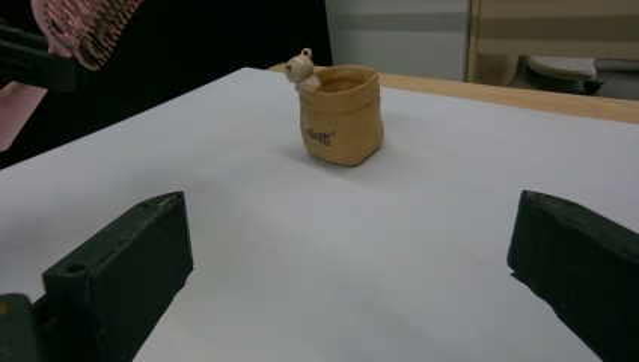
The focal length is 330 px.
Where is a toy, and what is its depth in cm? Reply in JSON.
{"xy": [300, 65], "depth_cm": 29.2}
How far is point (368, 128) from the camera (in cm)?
30.5
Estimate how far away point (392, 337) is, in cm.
17.8
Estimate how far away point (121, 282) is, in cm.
6.4
